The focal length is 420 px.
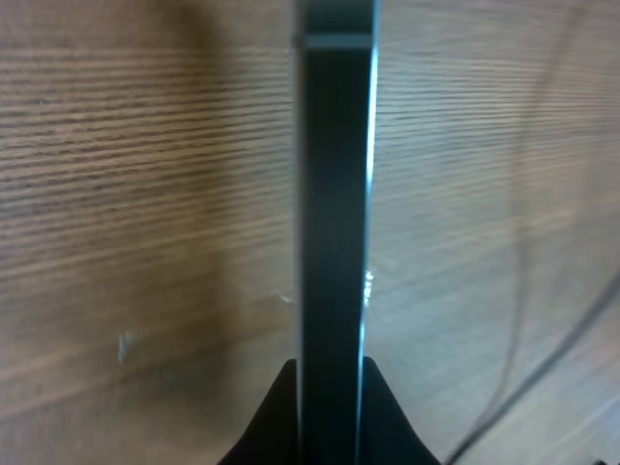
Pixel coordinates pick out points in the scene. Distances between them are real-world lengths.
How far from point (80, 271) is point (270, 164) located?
0.059m

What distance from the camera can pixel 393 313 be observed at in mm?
181

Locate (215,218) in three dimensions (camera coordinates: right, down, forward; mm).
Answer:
(-28, -4, 125)

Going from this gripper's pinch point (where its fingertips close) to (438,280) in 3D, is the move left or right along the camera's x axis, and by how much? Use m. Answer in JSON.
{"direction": "right", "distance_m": 0.055}

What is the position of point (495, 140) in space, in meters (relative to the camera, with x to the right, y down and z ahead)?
(0.081, -0.040, 0.178)

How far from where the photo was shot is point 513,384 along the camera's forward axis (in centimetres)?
26.9

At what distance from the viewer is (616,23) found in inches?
7.72

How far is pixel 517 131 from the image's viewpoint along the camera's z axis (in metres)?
0.183

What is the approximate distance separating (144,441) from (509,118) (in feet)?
0.617

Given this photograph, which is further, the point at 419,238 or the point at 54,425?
the point at 419,238

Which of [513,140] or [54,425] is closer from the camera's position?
[54,425]

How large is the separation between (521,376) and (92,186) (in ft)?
0.910

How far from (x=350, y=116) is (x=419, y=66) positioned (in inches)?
4.21

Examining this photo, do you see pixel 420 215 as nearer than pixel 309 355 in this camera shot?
No

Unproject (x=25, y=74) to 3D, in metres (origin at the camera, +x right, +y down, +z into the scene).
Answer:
(-0.061, -0.034, 0.092)

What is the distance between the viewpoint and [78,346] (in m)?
0.117

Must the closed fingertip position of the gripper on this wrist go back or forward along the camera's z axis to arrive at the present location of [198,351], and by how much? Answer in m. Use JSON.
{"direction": "forward", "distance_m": 0.041}

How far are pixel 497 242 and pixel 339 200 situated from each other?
17.4 cm

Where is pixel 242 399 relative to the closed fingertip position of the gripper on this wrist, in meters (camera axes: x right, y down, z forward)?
(-0.028, 0.027, 0.057)

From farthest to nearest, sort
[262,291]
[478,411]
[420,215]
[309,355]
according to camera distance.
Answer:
[478,411]
[420,215]
[262,291]
[309,355]

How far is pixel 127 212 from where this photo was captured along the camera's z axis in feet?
0.366

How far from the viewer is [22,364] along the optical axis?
0.111m

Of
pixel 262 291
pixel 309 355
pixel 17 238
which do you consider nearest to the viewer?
pixel 309 355

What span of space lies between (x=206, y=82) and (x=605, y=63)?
20.4 cm

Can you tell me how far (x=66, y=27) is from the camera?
93mm

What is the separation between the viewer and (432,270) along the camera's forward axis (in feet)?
0.607

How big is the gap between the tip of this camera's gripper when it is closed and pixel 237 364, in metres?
0.060
